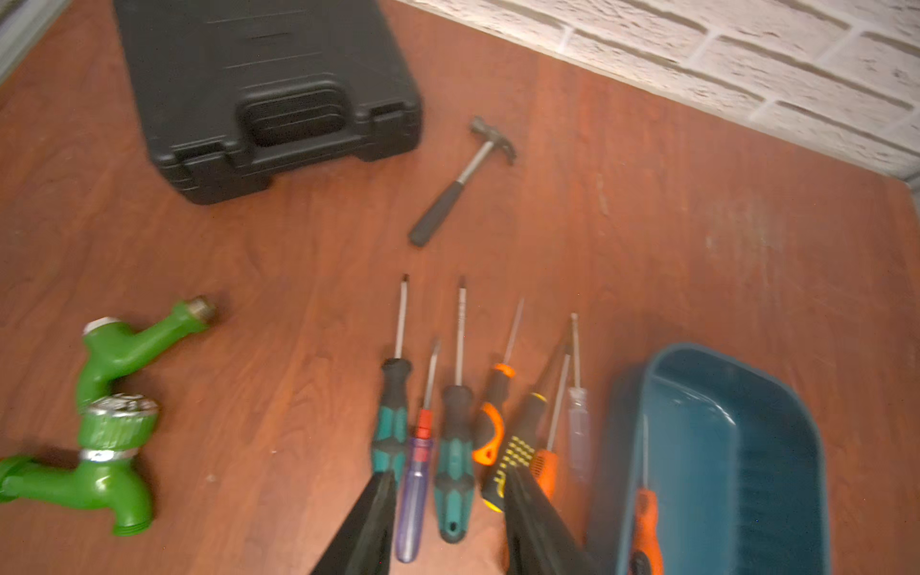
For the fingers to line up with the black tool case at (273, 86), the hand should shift 16.1 cm to the left.
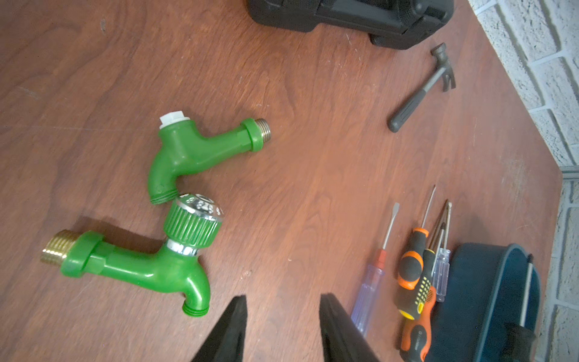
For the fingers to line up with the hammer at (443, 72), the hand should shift 24.8 cm to the right.
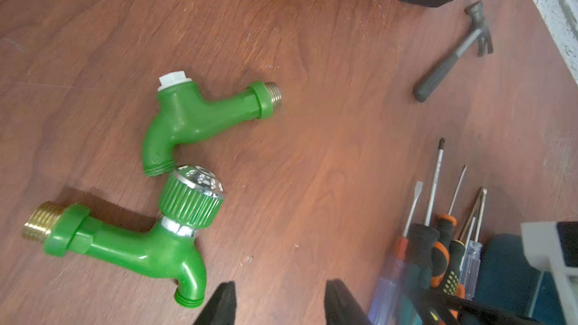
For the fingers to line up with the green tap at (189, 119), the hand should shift 6.3 cm to the left.
